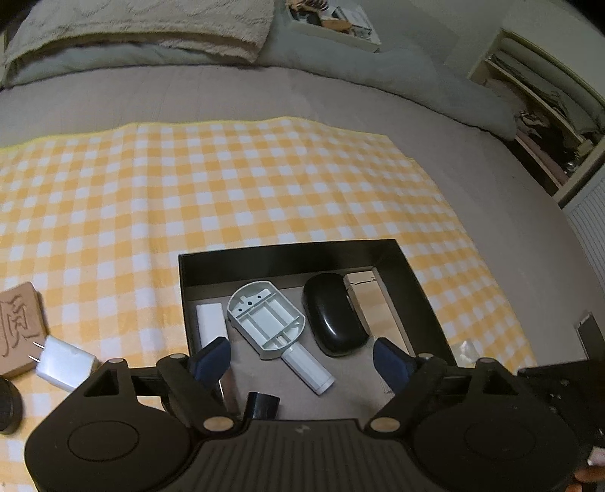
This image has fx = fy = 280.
- Out of the spot at (187, 280) and the spot at (375, 180), which one is the farther away?
- the spot at (375, 180)
- Please compute the straight-line distance between the spot at (187, 280) and the spot at (354, 249). Give it in inches.
- approx. 6 inches
- Which is closer: the spot at (211, 130), the spot at (245, 352)?
- the spot at (245, 352)
- What depth does the camera see the spot at (354, 249) at in inches?
- approx. 10 inches
- depth from camera for the spot at (419, 159)
Give it in inches.
- approx. 22 inches
